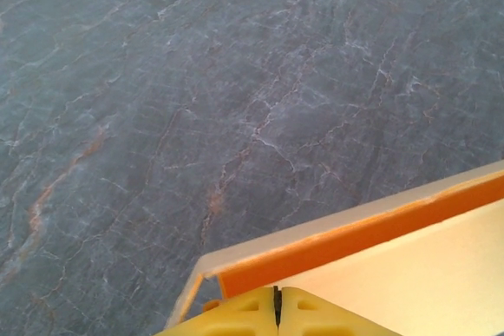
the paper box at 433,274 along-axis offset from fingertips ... 2.5 centimetres
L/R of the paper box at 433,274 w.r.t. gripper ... right
